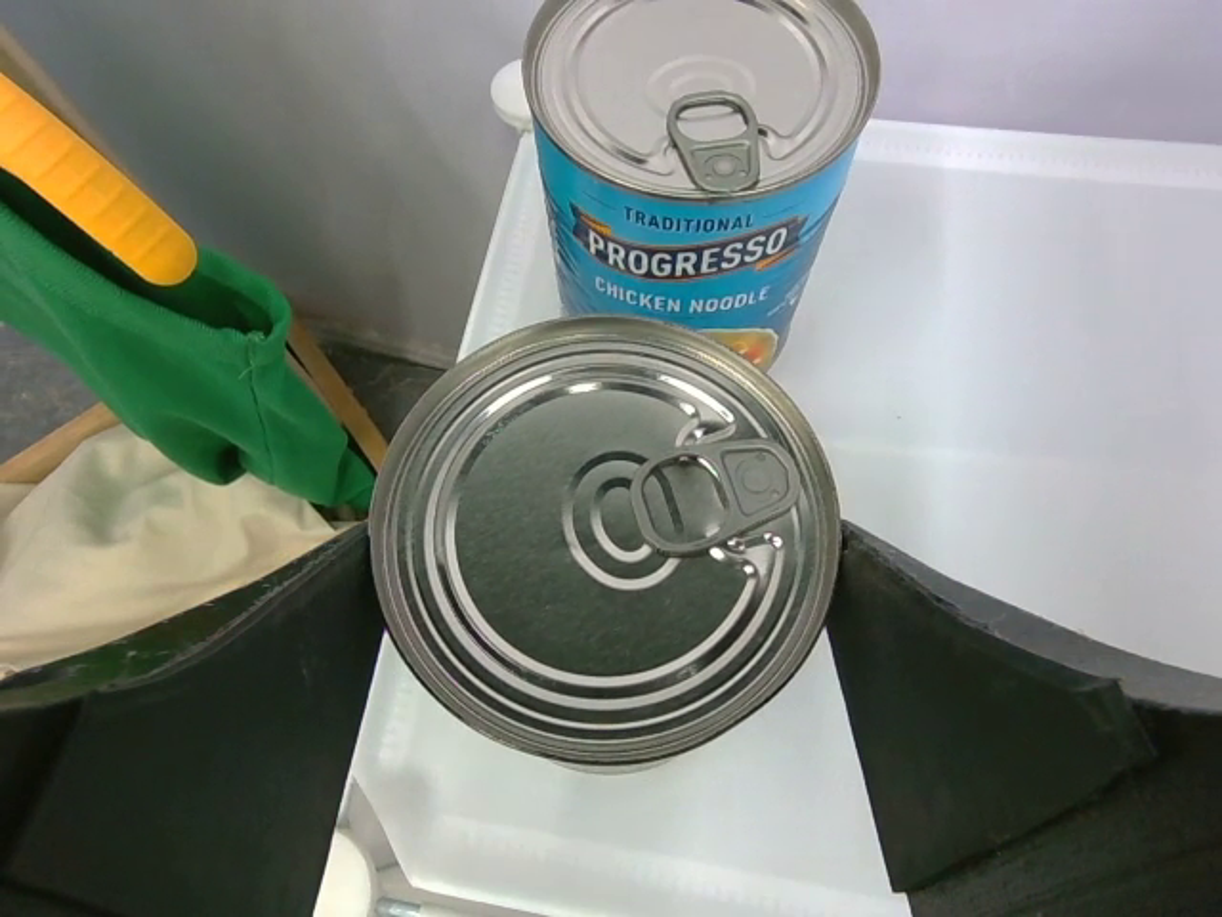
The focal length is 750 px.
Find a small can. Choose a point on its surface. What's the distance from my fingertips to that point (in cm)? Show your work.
Where the fingertips would meet: pixel (601, 545), depth ≈ 14.9 cm
Small can: pixel (697, 123), depth ≈ 17.7 cm
Ahead = object depth − fingertip depth = 17.7 − 14.9 = 2.8 cm
Right of the fingertips ≈ 2.3 cm
Down from the fingertips ≈ -9.7 cm
Straight-line distance = √(ahead² + right² + down²) = √(2.8² + 2.3² + (-9.7)²) = 10.4 cm
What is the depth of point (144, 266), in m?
0.178
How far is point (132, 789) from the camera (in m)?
0.069
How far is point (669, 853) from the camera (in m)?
0.208
